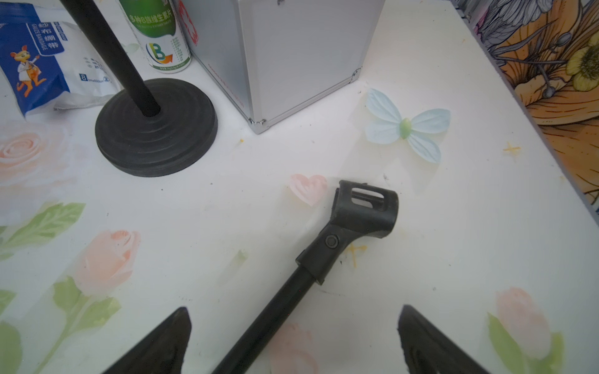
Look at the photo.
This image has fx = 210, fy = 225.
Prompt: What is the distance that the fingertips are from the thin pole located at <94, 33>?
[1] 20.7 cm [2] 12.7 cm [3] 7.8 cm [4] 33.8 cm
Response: [1] 20.7 cm

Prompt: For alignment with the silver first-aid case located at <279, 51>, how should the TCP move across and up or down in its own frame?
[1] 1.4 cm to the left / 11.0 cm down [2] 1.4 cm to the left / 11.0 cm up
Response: [2] 1.4 cm to the left / 11.0 cm up

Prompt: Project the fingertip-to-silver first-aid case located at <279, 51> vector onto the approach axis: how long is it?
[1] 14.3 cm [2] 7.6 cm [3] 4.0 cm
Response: [1] 14.3 cm

